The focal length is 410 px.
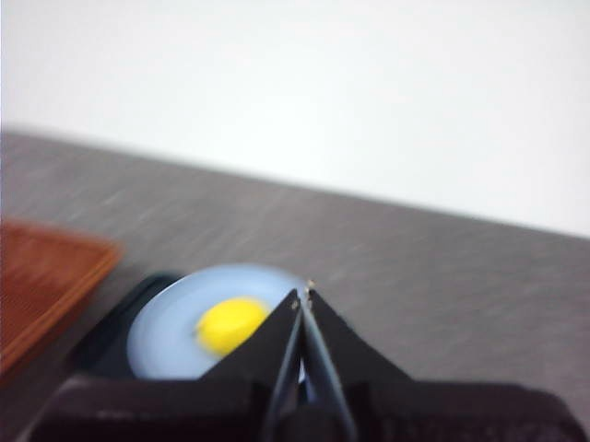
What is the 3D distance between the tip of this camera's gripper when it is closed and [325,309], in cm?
1.3

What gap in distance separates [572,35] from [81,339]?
0.783 meters

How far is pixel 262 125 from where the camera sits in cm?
81.2

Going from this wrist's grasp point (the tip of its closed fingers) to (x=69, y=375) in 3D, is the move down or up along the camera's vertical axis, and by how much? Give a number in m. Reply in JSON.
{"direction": "down", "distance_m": 0.121}

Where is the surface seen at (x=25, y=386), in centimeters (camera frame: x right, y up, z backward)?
(-25.9, -15.6, -38.8)

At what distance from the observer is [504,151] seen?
2.390 ft

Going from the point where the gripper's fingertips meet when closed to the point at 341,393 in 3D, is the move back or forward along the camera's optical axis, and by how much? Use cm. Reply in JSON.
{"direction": "back", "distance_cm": 4.9}

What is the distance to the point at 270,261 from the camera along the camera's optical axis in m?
0.605

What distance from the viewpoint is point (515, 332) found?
521 mm

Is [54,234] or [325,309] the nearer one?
[325,309]

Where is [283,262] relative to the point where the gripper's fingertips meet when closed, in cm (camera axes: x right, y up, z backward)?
(-2.9, -3.4, -48.1)

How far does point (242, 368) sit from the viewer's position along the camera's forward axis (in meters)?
0.082

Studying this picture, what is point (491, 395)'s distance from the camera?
5.6 centimetres

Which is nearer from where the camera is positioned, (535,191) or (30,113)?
(535,191)

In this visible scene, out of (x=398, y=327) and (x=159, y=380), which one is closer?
(x=159, y=380)

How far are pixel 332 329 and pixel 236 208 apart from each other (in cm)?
64.4

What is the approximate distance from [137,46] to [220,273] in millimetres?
531

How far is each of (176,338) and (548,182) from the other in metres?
0.666

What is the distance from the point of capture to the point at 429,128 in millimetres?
741

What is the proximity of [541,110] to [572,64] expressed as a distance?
0.078m

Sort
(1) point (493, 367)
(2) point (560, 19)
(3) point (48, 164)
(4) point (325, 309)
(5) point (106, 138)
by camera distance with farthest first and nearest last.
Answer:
(5) point (106, 138)
(3) point (48, 164)
(2) point (560, 19)
(1) point (493, 367)
(4) point (325, 309)

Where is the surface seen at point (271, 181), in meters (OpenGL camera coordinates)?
(-0.063, 0.077, -0.843)

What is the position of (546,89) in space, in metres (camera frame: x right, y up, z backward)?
(0.392, 0.209, -0.671)

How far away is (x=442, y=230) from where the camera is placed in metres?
0.733

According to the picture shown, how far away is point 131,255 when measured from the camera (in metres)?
0.583

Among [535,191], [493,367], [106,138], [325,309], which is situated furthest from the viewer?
[106,138]

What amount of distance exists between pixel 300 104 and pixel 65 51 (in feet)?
1.603
